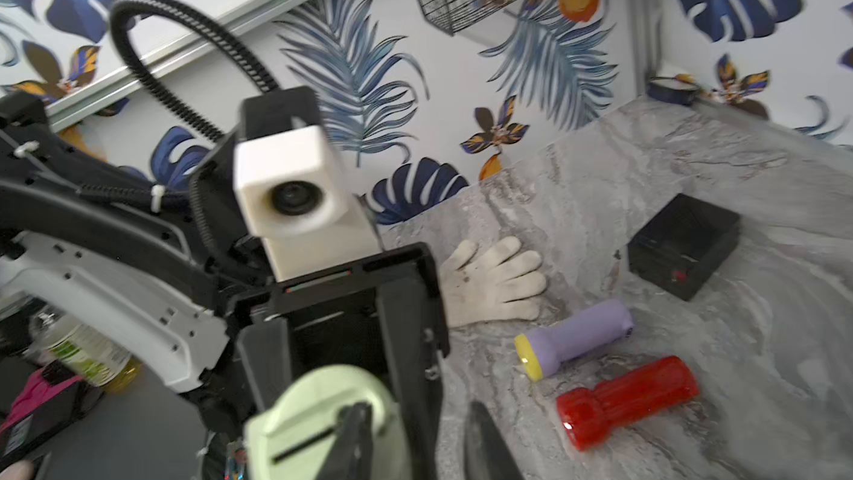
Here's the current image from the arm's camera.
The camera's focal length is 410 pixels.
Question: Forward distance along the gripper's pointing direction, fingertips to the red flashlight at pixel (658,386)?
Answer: 195 millimetres

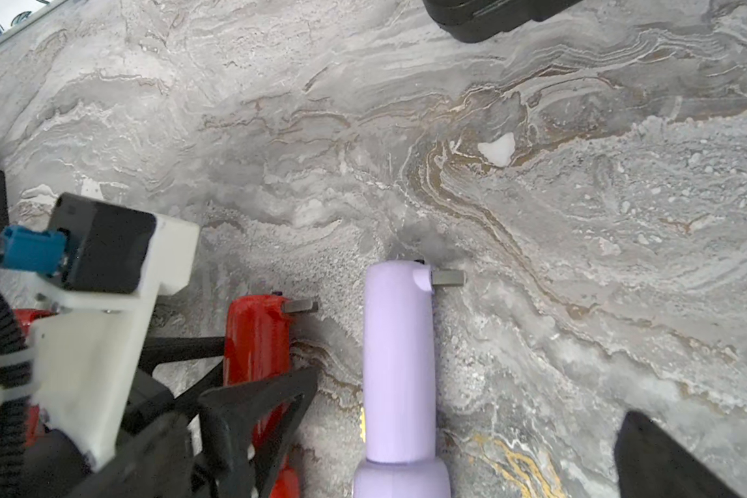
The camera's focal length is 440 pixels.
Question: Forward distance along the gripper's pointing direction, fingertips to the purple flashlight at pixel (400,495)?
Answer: 54 millimetres

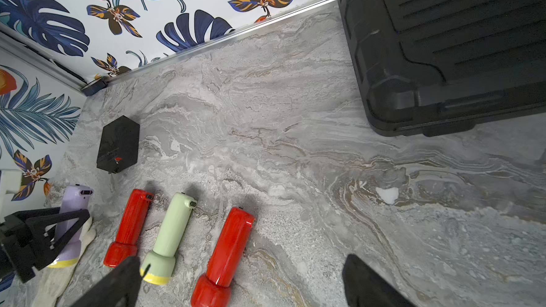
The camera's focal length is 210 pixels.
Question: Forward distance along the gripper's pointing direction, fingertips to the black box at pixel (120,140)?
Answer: 336 millimetres

